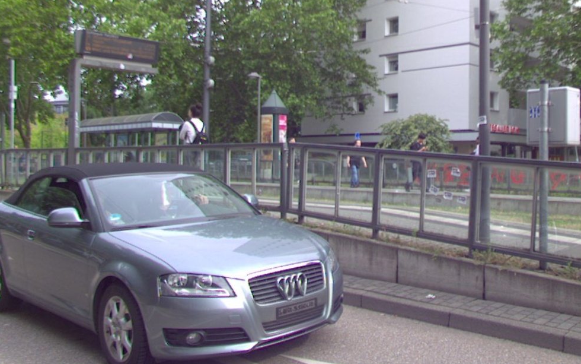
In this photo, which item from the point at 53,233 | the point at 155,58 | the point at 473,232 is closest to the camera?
the point at 53,233

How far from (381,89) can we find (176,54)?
15.1 meters

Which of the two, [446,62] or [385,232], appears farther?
[446,62]

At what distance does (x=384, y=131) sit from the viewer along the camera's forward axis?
36.0m

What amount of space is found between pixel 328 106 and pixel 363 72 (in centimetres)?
843

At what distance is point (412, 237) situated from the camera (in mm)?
6224

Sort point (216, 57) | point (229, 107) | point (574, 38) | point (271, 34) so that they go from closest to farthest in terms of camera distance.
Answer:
point (574, 38)
point (271, 34)
point (216, 57)
point (229, 107)

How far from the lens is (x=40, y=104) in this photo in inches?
2671

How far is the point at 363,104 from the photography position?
40479mm

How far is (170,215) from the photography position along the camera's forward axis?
5.46m

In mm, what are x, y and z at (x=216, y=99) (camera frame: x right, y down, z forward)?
(-4948, -5553, 41671)

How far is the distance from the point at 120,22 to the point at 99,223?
42623 millimetres

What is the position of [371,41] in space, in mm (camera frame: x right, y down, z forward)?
(6186, -10325, 44067)

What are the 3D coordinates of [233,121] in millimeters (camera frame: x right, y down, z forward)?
(-5079, -5501, 56161)

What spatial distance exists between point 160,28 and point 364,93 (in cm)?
1598

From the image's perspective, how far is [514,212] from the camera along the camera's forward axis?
13.9 meters

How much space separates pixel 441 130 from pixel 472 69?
734 cm

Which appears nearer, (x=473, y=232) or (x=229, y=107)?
(x=473, y=232)

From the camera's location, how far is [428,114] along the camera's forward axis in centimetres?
4021

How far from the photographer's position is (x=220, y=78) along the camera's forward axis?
135 ft

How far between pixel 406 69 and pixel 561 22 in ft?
41.8

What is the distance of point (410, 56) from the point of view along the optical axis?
41.3 metres

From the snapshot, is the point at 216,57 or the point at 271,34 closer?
the point at 271,34
